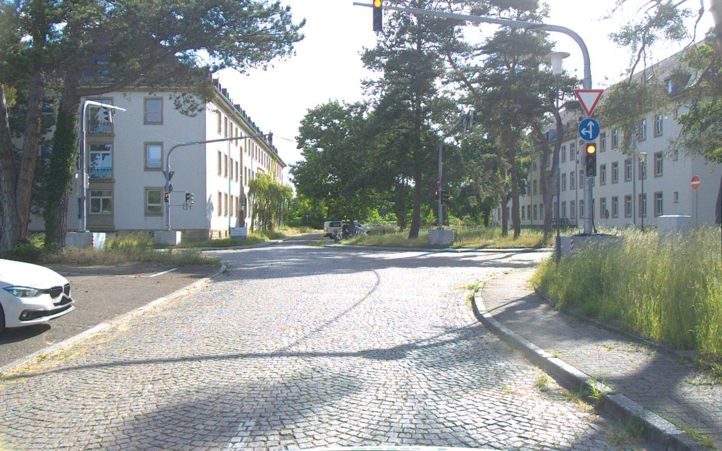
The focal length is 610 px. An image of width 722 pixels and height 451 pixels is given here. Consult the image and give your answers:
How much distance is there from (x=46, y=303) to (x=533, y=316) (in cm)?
732

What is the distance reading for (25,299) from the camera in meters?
8.34

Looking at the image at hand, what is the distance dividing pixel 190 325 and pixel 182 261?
1213cm

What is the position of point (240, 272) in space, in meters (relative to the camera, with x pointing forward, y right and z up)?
(19.94, -4.15, -1.58)

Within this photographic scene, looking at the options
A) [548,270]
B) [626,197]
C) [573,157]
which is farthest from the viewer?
[573,157]

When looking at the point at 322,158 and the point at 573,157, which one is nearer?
the point at 322,158

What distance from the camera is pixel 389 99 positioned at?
4206 centimetres

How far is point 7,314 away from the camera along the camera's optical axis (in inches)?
320

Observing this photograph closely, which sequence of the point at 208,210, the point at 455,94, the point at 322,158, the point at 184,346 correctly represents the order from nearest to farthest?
the point at 184,346 → the point at 455,94 → the point at 208,210 → the point at 322,158

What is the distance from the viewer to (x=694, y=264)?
744 centimetres

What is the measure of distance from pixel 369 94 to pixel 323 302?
35.7 metres

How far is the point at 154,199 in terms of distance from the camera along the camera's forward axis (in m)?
51.6

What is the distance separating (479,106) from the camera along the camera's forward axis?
123 ft

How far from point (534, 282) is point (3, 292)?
1105 centimetres

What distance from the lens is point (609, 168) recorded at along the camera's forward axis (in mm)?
66108

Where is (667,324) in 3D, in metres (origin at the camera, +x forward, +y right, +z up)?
(7.25, 3.59, -1.17)

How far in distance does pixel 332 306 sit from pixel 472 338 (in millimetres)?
3448

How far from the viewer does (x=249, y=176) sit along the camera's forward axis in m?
72.5

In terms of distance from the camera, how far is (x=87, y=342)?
28.7 ft

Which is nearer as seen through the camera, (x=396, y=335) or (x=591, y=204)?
(x=396, y=335)

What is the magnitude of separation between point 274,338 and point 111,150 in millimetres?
45002

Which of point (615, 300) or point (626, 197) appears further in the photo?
point (626, 197)

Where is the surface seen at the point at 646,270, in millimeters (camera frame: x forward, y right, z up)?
(9009, 4151, -684)
